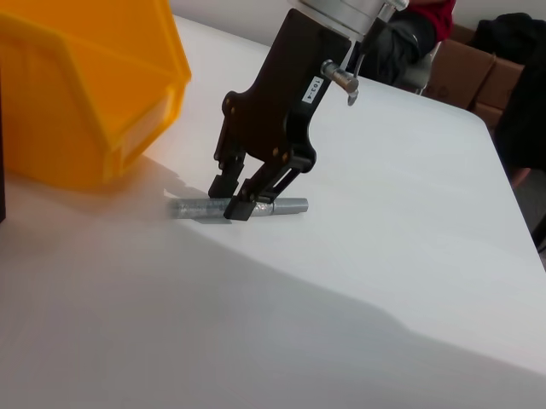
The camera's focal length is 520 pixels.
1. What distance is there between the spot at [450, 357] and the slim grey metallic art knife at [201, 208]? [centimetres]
My estimate is 19.8 centimeters.
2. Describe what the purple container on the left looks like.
It's yellow-orange, not purple.
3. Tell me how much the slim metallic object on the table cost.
I can't tell its price from the photo.
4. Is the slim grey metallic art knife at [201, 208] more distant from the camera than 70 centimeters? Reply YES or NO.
NO.
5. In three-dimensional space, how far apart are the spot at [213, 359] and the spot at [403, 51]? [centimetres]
Looks like 161.0 centimeters.
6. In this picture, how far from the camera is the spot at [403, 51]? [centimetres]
It's roughly 171.0 centimeters from the lens.
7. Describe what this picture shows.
A black robotic gripper is positioned over a slim grey metallic object on a white table, next to a yellow-orange plastic container.
